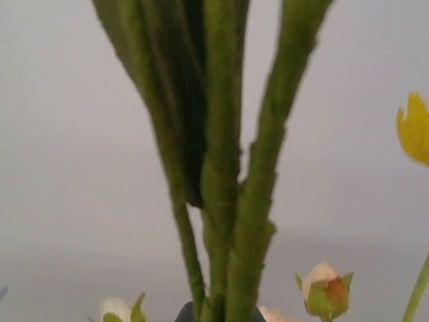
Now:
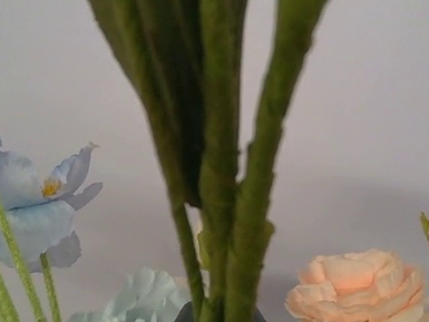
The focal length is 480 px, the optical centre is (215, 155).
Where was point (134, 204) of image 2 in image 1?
[54, 272]
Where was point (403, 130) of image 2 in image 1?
[295, 178]
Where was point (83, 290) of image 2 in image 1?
out of view
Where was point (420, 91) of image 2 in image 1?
[305, 142]
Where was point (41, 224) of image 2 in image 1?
out of view
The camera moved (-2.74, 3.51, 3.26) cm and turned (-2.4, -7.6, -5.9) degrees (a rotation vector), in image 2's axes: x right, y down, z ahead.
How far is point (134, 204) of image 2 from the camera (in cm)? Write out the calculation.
Match in image 1: (54, 272)
Lens distortion: small
With the camera's turn undone = (54, 272) rotated by (2.4, 7.6, 5.9) degrees = (114, 234)
Shift in y = 234 − 204 = 30 px
Pixels from centre = 234 − 155 = 79 px
Depth = (focal length × move down − pixels from centre × move ahead) / shift = (480 × 3.51 − 79 × 3.26) / 30 = (1684.8 − 257.54) / 30 = 1427.26 / 30 = 47.6 cm
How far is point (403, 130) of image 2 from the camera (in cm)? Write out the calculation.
Match in image 1: (295, 178)
Lens distortion: small
With the camera's turn undone = (295, 178) rotated by (2.4, 7.6, 5.9) degrees = (360, 170)
Shift in x = 360 − 403 = -43 px
Pixels from centre = 360 − 215 = 145 px
Depth = (focal length × move right − pixels from centre × move ahead) / shift = (480 × (-2.74) − 145 × 3.26) / (-43) = (-1315.2 − 472.7) / (-43) = -1787.9 / (-43) = 41.6 cm
